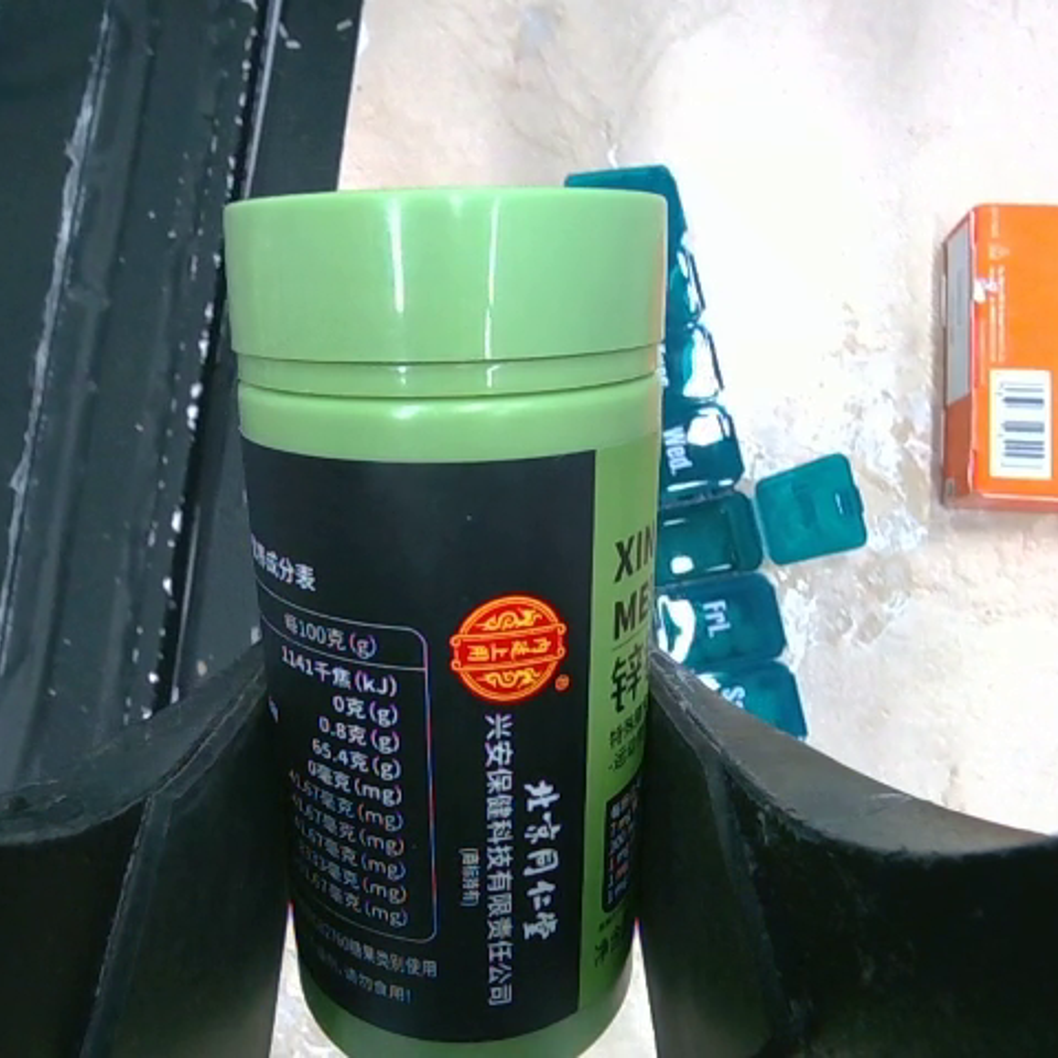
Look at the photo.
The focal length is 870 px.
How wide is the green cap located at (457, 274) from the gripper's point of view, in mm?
15 millimeters
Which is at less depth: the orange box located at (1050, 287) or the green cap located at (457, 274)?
the green cap
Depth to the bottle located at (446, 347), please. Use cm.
7.9 centimeters
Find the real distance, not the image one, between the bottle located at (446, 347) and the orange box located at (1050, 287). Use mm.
283 millimeters
